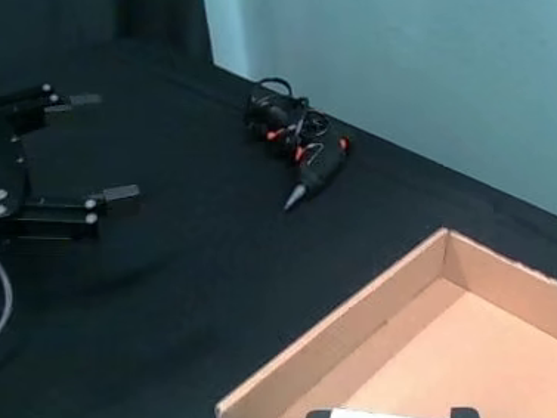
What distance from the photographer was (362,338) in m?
0.356

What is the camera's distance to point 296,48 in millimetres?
1042

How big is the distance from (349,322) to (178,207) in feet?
0.680

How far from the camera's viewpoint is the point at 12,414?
330 mm

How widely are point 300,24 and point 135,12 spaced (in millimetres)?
270

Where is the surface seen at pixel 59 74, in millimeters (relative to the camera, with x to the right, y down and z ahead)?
(-251, -155, 716)

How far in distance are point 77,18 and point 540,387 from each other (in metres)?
0.768

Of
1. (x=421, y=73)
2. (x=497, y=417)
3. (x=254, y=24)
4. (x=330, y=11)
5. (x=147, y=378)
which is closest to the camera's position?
(x=497, y=417)

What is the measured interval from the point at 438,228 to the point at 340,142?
0.133 m

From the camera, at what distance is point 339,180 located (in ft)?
1.700

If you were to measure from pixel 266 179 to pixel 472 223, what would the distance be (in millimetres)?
182

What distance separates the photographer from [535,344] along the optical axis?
1.155ft

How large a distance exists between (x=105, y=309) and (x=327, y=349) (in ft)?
0.509

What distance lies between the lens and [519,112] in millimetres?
756

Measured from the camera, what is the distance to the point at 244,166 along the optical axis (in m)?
0.543

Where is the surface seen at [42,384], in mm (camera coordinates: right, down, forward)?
(-135, 101, 346)

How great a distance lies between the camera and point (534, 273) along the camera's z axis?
13.82 inches

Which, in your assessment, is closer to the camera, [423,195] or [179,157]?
[423,195]

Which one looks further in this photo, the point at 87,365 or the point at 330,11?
the point at 330,11

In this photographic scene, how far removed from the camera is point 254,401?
294 millimetres

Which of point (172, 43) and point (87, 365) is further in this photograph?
point (172, 43)

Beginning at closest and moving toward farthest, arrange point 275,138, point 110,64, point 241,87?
1. point 275,138
2. point 241,87
3. point 110,64

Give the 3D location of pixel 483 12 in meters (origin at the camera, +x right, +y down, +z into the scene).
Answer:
(0.267, -0.255, 0.740)
